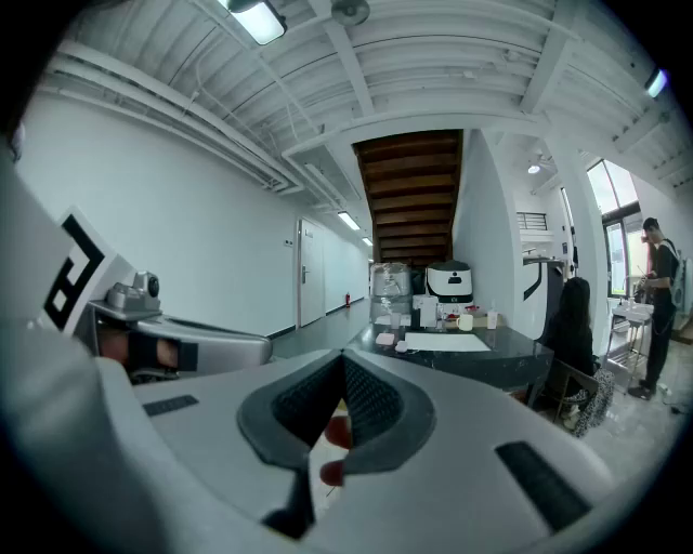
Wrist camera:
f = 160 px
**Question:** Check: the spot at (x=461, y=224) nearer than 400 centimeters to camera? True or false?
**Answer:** true

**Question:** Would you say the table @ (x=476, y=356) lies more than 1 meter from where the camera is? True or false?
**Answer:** false

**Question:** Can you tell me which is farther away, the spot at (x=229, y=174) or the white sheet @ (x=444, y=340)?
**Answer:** The spot at (x=229, y=174) is further.

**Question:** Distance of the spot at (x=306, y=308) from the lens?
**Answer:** Its depth is about 298.2 centimeters.

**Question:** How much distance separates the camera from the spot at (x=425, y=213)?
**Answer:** It's 224.8 centimeters away.

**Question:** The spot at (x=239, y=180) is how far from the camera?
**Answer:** It's 165.9 centimeters away.

